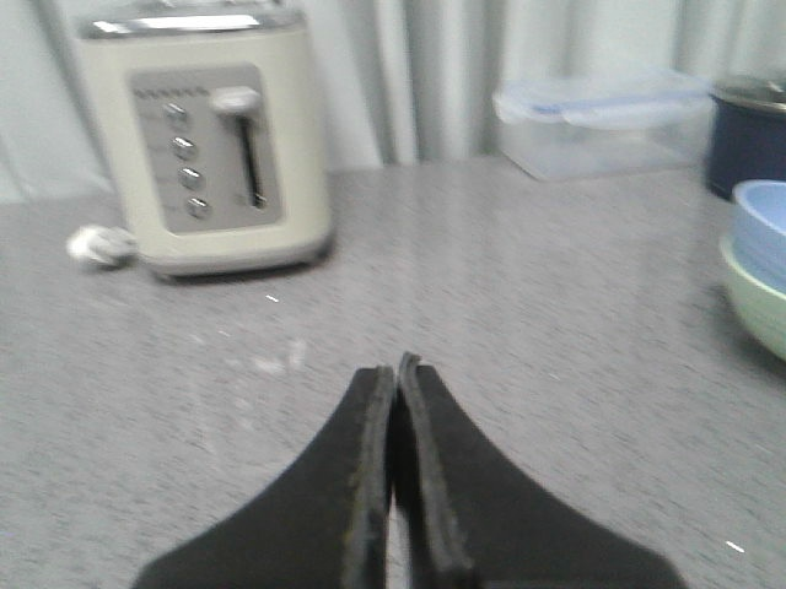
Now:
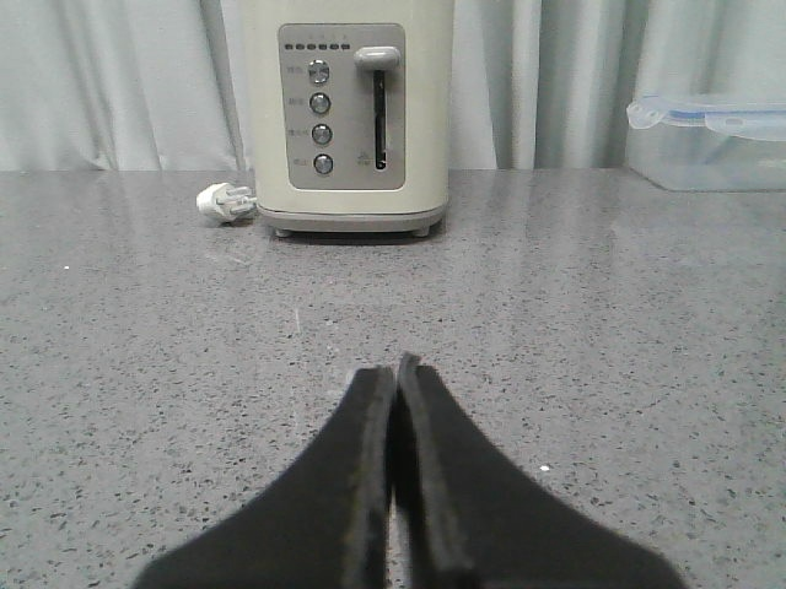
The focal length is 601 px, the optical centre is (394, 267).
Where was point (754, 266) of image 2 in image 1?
[611, 260]
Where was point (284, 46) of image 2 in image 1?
[135, 93]
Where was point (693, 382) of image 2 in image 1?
[555, 400]
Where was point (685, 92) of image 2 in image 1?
[547, 78]
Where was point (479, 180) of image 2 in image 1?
[363, 184]
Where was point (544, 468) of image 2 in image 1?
hidden
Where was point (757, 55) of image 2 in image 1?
[609, 35]
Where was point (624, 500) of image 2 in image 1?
hidden
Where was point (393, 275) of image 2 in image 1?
[283, 313]
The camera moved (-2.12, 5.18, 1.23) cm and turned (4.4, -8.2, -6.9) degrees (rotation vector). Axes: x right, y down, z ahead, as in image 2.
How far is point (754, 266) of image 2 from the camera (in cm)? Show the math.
In image 1: (611, 260)
Lens distortion: small
Corrected for the turn = (611, 260) rotated by (-4.4, 8.2, 6.9) degrees = (711, 341)
Disparity in y = 341 − 266 = 75 px
Pixels from centre = 341 − 267 = 74 px
Depth = (focal length × move down − pixels from centre × move ahead) ÷ disparity = (601 × 5.18 − 74 × 1.23) ÷ 75 = (3113.18 − 91.02) ÷ 75 = 3022.16 ÷ 75 = 40.3 cm
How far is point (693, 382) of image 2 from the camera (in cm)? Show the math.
In image 1: (555, 400)
Lens distortion: small
Corrected for the turn = (555, 400) rotated by (-4.4, 8.2, 6.9) degrees = (634, 483)
Disparity in y = 483 − 382 = 101 px
Pixels from centre = 483 − 267 = 216 px
Depth = (focal length × move down − pixels from centre × move ahead) ÷ disparity = (601 × 5.18 − 216 × 1.23) ÷ 101 = (3113.18 − 265.68) ÷ 101 = 2847.5 ÷ 101 = 28.2 cm
